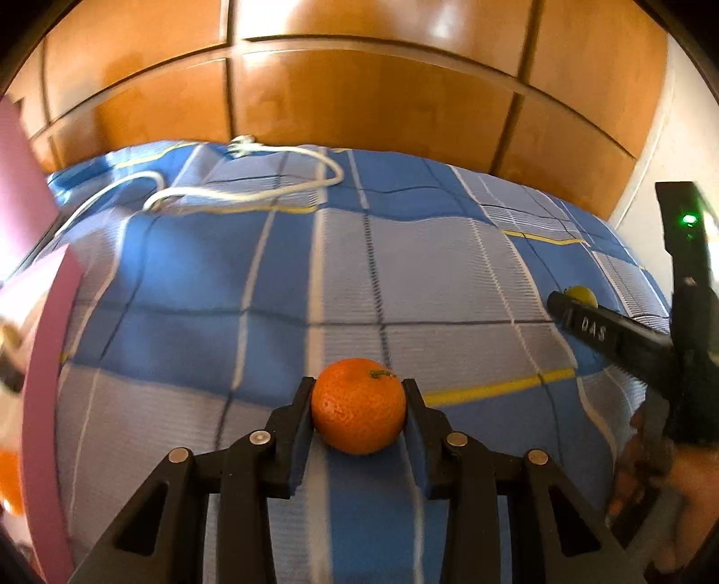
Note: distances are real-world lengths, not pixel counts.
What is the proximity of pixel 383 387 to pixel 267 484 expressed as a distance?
5.2cm

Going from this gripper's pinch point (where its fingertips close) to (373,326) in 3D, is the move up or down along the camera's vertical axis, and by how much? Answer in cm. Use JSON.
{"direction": "up", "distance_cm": 2.7}

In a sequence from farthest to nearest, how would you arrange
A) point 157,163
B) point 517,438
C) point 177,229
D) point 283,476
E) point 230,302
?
point 157,163, point 177,229, point 230,302, point 517,438, point 283,476

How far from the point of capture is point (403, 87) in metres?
0.263

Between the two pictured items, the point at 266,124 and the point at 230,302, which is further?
the point at 266,124

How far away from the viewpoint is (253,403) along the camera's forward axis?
0.118m

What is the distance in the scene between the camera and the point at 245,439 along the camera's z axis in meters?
0.073

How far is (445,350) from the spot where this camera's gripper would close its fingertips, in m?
0.055

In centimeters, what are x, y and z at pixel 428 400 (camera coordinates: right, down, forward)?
(3.5, 4.4, 12.9)

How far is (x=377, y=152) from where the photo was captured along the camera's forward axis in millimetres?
307

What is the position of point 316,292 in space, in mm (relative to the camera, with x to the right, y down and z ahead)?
(-24, -12, 161)

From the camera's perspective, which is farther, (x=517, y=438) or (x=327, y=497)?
(x=517, y=438)

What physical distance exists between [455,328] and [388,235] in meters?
0.089

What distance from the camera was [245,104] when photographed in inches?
10.28

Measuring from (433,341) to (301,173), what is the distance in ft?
0.674

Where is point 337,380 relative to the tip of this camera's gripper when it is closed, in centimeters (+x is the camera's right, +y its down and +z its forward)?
(-0.7, -1.0, -3.4)

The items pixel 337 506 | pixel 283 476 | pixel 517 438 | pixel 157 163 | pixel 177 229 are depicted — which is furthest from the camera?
pixel 157 163

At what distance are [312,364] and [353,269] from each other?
70 mm

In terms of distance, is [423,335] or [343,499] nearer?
[343,499]

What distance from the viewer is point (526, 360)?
149 mm

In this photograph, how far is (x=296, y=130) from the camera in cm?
30.1

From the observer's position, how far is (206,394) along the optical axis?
0.116 metres

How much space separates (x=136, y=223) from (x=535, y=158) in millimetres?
536

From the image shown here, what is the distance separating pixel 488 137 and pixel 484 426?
39.6cm

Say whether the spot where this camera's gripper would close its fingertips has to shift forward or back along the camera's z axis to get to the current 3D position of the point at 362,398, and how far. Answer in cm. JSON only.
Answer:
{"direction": "back", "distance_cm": 3.9}

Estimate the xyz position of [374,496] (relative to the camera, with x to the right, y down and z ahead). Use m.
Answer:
(0.007, 0.077, 0.097)

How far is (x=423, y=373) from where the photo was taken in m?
0.138
